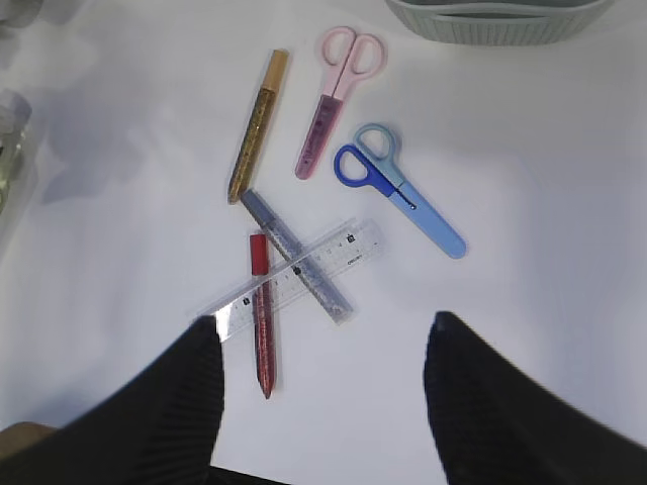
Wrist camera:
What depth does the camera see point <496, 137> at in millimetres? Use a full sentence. In this image, the depth of point <496, 137> is roughly 363 mm.
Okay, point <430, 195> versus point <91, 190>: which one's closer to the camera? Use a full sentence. Looking at point <430, 195> and point <91, 190>, the camera sits closer to point <430, 195>.
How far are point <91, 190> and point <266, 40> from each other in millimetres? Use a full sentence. The direct distance between point <91, 190> and point <266, 40> works out to 213 mm.
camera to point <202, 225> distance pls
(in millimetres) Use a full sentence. Measured from the camera, point <202, 225> is 429 mm away.
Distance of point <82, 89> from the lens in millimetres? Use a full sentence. The picture puts point <82, 89> at a depth of 468 mm.
